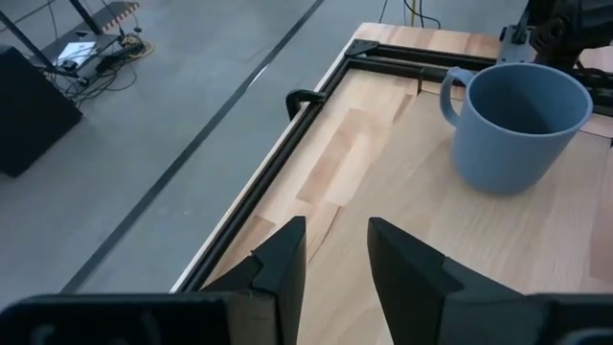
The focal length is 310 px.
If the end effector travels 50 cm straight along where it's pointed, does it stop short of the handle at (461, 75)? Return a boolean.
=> false
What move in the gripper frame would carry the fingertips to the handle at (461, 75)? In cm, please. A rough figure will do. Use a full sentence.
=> Using the gripper's own axes, the move from the fingertips to the handle at (461, 75) is 13 cm right, 5 cm up and 20 cm forward.
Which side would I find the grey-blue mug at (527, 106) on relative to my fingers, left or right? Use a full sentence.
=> From the hand's current position, the grey-blue mug at (527, 106) is to the right.
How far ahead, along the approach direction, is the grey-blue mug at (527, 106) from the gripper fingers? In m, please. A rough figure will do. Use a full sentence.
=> Depth-wise, along the approach, the grey-blue mug at (527, 106) lies in front of the fingers by 0.19 m.
